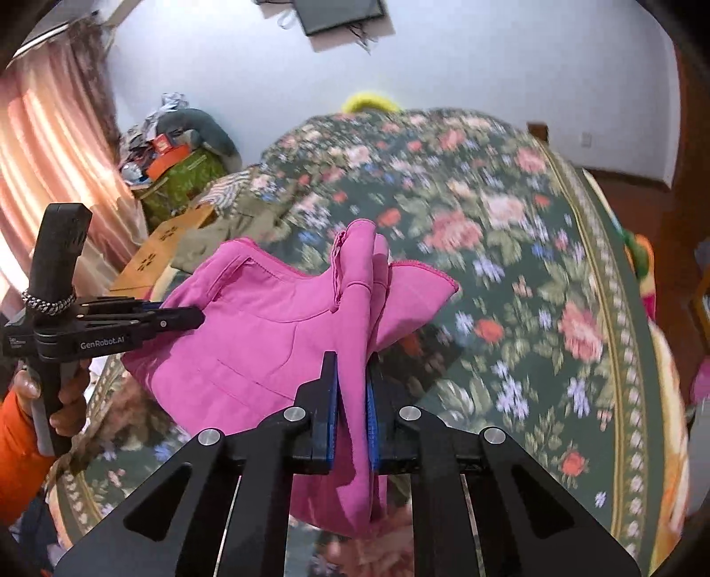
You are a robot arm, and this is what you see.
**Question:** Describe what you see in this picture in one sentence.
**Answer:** A pink garment is held up by black grippers over a bed with a dark green floral cover, with a curtain and a pile of belongings in the background.

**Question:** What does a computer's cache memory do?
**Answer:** It keeps frequently used data close to the processor so it can be accessed quickly.

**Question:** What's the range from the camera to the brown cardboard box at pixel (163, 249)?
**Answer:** 26.9 inches.

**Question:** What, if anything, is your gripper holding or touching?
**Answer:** My gripper is holding a piece of pink clothing.

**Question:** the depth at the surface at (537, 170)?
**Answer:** 11.4 inches.

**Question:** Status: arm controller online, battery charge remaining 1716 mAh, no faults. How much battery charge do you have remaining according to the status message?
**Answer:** 1716 mAh

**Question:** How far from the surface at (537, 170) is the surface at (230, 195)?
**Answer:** 37.4 inches.

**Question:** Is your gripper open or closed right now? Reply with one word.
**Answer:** Closed

